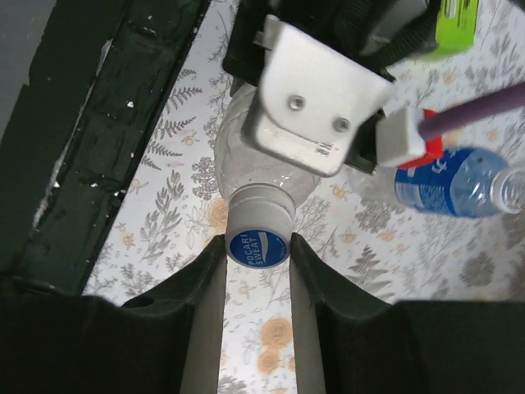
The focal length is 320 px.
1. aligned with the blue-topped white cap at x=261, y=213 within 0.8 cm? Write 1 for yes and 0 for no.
0
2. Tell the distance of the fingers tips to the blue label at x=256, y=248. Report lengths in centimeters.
1.6 cm
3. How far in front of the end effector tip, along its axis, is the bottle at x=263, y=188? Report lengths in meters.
0.016 m
